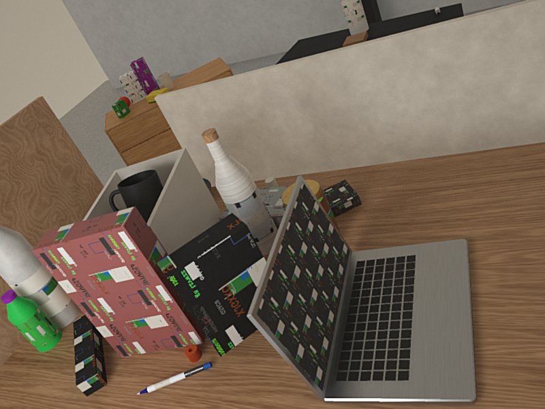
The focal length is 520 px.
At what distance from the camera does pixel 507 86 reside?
4.361 ft

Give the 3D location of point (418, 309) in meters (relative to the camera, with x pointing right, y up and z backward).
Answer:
(0.239, -0.172, -0.845)

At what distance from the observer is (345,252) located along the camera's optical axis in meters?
0.99

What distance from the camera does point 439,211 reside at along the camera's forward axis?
40.83 inches

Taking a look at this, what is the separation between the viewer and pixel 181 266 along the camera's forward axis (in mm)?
854

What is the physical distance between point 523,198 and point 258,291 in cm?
56.7

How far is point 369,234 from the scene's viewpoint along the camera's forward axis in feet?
3.48

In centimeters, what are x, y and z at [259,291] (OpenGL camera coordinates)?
(-1.9, -12.2, -72.6)

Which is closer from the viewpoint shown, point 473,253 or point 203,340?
point 473,253

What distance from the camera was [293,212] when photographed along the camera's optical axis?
87.2 centimetres

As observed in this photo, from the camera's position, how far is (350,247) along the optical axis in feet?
3.46

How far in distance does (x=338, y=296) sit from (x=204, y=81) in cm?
212.0

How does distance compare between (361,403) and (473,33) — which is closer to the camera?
(361,403)

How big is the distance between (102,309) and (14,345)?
0.57 metres

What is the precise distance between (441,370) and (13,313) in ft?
2.88

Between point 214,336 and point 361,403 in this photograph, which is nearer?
point 361,403

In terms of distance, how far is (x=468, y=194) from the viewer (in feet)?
3.43
